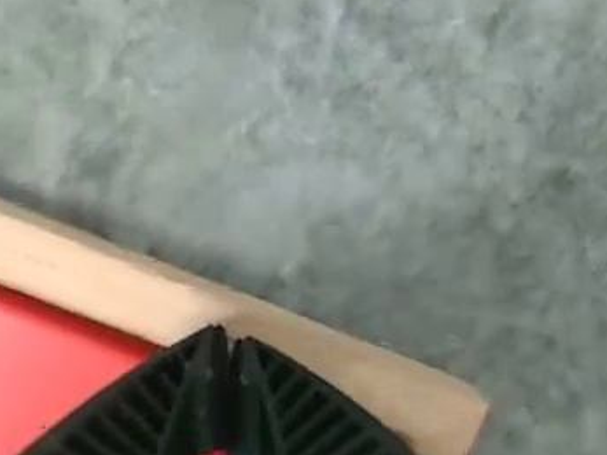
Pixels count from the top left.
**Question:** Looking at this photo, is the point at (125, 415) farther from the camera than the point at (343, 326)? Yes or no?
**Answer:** No.

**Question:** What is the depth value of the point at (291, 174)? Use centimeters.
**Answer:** 12.8 centimetres.

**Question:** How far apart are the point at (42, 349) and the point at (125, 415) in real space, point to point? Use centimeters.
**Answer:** 2.5 centimetres.

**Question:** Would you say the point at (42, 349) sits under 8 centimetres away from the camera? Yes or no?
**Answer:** No.

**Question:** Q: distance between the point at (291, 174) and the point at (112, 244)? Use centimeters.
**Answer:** 3.1 centimetres.

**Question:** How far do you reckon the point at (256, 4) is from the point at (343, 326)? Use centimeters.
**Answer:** 5.4 centimetres.

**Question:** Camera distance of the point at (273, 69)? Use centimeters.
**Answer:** 12.5 centimetres.

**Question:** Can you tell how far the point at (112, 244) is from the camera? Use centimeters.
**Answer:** 12.8 centimetres.

